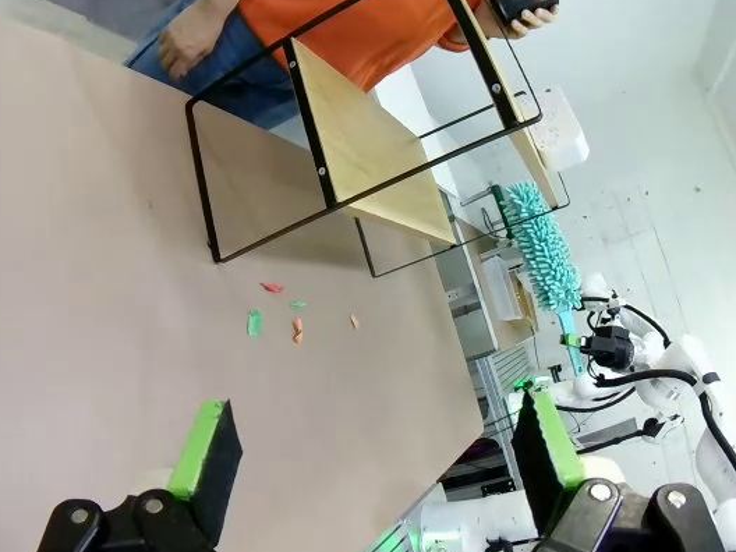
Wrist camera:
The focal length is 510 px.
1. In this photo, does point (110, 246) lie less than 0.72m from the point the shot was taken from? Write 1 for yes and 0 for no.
1
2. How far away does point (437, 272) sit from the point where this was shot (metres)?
1.22m from the camera.
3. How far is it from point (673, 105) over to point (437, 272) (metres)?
~3.00m
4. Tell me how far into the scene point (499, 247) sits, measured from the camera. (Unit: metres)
It's about 2.36m away.
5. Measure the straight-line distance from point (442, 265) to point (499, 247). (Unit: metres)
About 0.42m apart.
